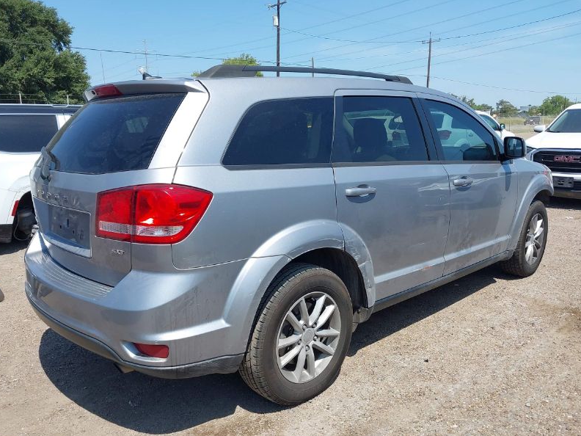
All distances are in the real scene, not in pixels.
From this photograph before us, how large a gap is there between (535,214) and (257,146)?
3.68 metres

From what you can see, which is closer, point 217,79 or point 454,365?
point 217,79

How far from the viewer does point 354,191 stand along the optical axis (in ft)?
10.2

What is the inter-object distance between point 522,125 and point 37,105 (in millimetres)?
55707

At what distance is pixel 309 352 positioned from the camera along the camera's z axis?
2.98m

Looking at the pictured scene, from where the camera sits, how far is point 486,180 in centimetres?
434

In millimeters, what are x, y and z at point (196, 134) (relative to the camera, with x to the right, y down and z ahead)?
(-471, -416, 2532)

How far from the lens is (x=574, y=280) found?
17.3 ft

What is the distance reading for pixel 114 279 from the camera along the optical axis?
2518 mm

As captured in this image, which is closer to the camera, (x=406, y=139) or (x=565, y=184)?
(x=406, y=139)

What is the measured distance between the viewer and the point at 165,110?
262 cm

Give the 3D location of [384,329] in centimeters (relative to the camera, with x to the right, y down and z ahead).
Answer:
(77, 91, 413)

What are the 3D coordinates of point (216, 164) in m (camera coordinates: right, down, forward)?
(-0.37, -0.27, 2.54)

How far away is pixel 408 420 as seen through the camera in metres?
2.89

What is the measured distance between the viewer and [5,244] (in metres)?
6.87

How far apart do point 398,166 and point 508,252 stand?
204 centimetres

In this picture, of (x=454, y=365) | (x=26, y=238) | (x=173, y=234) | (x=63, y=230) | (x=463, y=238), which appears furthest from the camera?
(x=26, y=238)

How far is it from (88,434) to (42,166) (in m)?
1.62

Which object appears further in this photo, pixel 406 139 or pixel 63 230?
pixel 406 139

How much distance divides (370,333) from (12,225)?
179 inches

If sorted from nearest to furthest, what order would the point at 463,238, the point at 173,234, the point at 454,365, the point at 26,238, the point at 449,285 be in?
1. the point at 173,234
2. the point at 454,365
3. the point at 463,238
4. the point at 449,285
5. the point at 26,238

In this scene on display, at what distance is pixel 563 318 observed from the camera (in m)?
4.30

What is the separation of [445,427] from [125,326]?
5.98 ft
